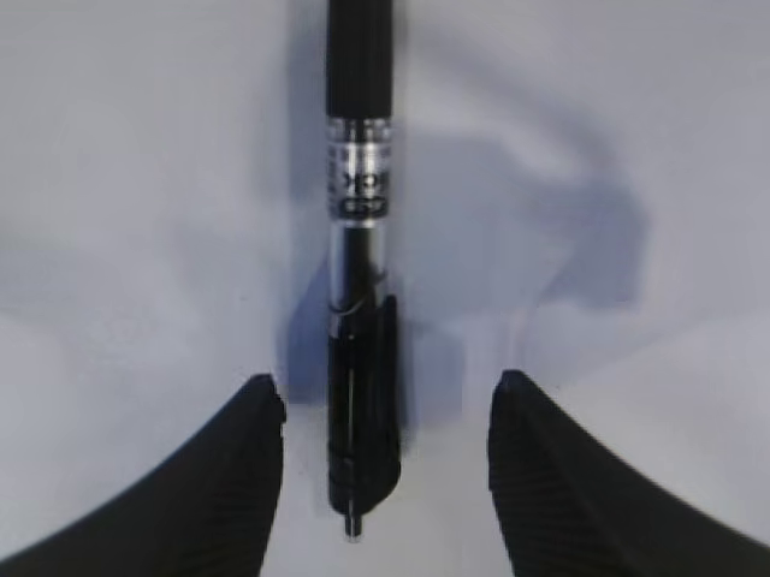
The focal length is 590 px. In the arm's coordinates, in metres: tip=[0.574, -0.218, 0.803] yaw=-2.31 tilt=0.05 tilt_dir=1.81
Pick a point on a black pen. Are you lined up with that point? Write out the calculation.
Black pen: pixel (361, 241)
Where the gripper would land: (381, 388)
Error right in the picture ≈ -0.003 m
Error up in the picture ≈ 0.032 m
Picture right, in the arm's axes = (cos(yaw), sin(yaw)) = (cos(-2.31), sin(-2.31)) = (-0.674, -0.739)
Picture up, in the arm's axes = (-sin(yaw), cos(yaw)) = (0.739, -0.674)
Move = error right × picture right + error up × picture up = -0.003 × (-0.674, -0.739) + 0.032 × (0.739, -0.674) = (0.026, -0.019) m
New position = tip + move = (0.574, -0.218) + (0.026, -0.019) = (0.600, -0.237) m
Distance to move = √(0.026² + (-0.019)²) = 0.032 m
Lined up (within 0.02 m)? 0.032 ≥ 0.02, so no
